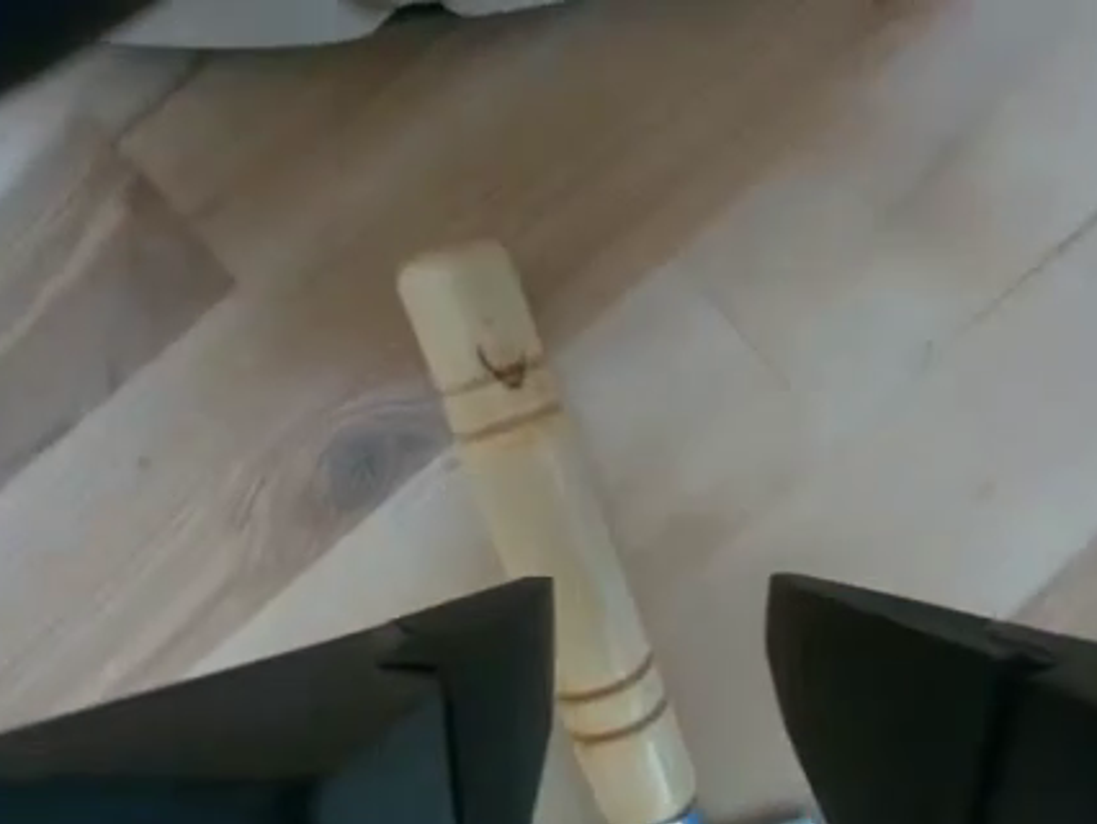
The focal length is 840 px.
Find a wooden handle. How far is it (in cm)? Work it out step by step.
Position in the image: (462, 287)
Edges: (501, 554), (603, 517)
Size in pixels = sqrt((603 - 501)^2 + (554 - 517)^2) = 109 px
True size: about 1.7 cm
Distance = focal length * true size / size in pixels = 840 * 1.7 / 109 = 13.1 cm
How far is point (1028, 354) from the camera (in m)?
0.150
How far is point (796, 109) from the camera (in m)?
0.147
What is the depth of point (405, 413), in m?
0.142
